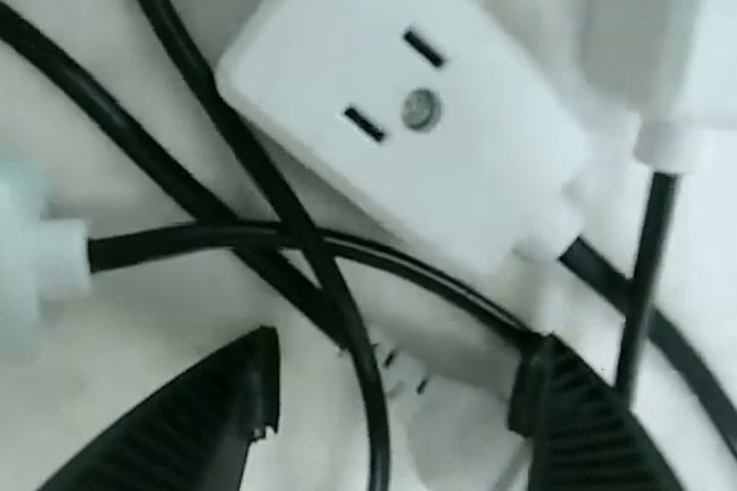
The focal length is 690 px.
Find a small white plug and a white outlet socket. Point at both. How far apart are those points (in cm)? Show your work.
Small white plug: at (458, 444), depth ≈ 12.4 cm
White outlet socket: at (408, 104), depth ≈ 9.2 cm
Gap across the image ≈ 5.6 cm
Depth gap = 12.4 - 9.2 = 3.2 cm
Total distance = √(gap across the image² + depth gap²) = √(5.6² + 3.2²) = 6.4 cm
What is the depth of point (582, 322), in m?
0.123
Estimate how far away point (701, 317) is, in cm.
12.5
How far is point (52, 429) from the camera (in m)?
0.121
